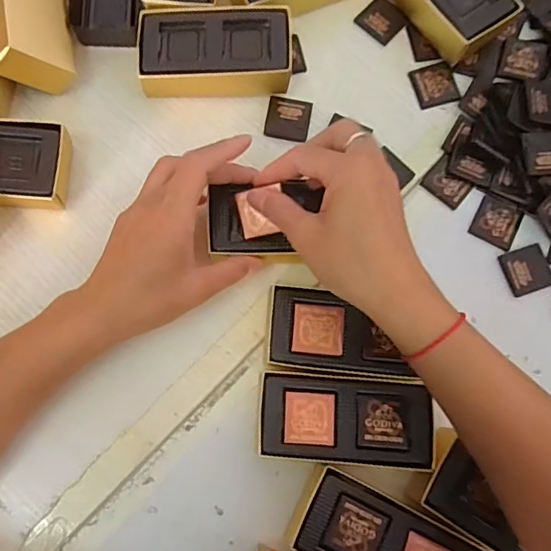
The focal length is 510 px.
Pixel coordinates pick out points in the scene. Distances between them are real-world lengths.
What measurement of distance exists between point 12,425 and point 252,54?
312mm

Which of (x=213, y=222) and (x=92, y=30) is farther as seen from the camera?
(x=92, y=30)

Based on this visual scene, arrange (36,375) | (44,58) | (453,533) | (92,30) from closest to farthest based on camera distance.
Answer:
(36,375) → (453,533) → (44,58) → (92,30)

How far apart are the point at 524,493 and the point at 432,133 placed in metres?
0.27

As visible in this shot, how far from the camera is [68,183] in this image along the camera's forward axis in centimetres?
37.9

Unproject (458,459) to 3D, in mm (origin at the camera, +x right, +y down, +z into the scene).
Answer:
(115, 118, 332)

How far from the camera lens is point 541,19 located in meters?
0.45

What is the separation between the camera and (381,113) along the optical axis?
1.400 feet

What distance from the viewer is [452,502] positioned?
1.072 ft

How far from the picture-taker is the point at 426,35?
1.440 ft

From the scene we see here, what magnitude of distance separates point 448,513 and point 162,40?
15.21 inches

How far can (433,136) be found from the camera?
0.42 metres

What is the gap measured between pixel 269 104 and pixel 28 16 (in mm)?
188

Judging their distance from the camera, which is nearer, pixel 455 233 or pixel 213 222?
pixel 213 222

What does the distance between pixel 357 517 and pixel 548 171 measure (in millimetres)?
289

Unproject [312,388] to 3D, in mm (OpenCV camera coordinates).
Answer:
(23, 75, 335)

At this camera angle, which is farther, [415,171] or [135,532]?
[415,171]

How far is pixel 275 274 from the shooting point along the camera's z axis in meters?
0.38

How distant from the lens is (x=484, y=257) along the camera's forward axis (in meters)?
0.41

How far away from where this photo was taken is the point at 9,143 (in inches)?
13.81

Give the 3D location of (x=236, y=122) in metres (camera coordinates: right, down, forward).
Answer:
(-0.033, -0.122, 0.409)

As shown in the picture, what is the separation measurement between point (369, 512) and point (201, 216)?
22.3cm

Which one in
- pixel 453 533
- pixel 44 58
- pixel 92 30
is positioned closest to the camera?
pixel 453 533
